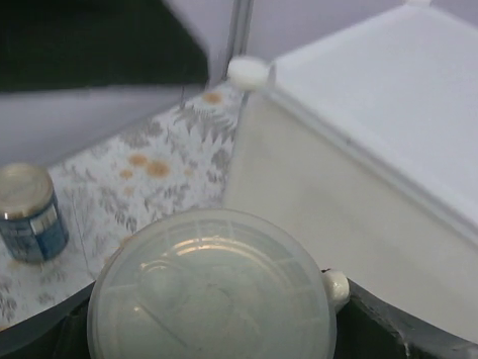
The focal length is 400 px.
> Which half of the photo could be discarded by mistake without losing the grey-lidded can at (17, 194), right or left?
Right
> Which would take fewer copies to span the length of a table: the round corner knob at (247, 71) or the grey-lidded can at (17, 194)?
The grey-lidded can
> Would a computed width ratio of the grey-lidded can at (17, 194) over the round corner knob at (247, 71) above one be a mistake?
No
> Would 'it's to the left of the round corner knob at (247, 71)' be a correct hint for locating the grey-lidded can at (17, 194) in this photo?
Yes
